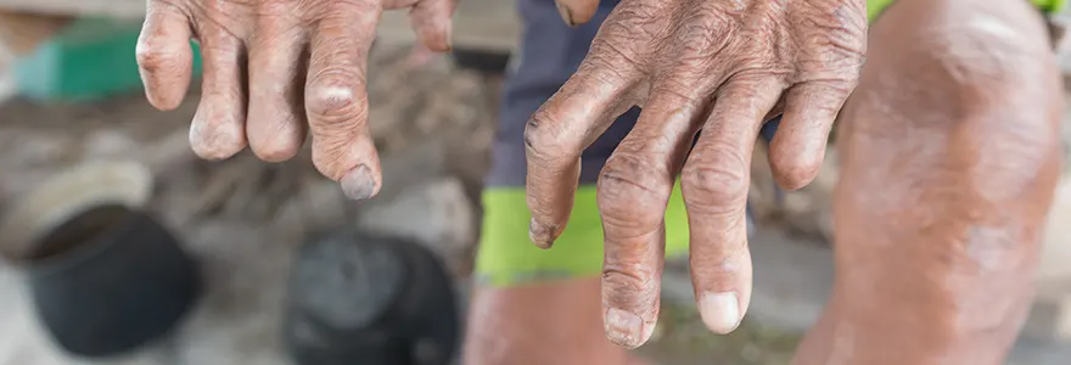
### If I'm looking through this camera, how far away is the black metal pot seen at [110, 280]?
The black metal pot seen at [110, 280] has a depth from the camera of 1.37 m.

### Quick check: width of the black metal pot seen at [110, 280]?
The true width of the black metal pot seen at [110, 280] is 0.21 m.

